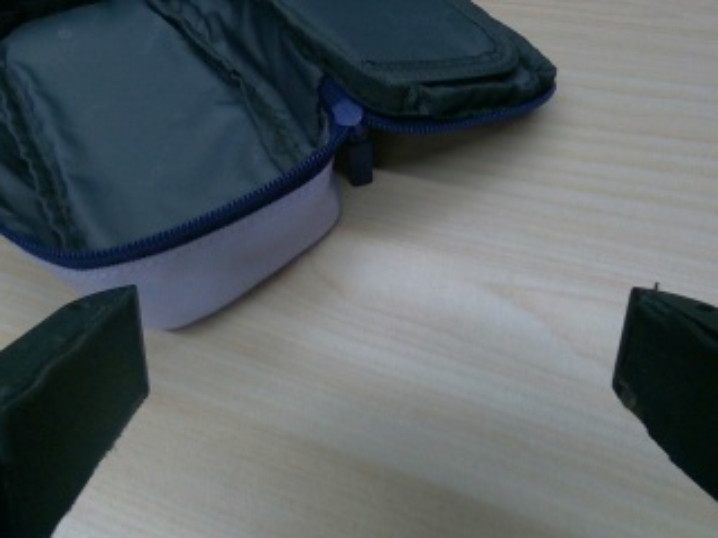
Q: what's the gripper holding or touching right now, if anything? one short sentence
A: The gripper isn't holding anything; its jaws are open with only bare table visible between them.
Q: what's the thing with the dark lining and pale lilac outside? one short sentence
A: It's an open zippered pouch or case.
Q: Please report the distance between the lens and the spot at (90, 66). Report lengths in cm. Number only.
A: 23.1
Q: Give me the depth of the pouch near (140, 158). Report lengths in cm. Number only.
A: 20.4
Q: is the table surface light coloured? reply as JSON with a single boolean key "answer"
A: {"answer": true}
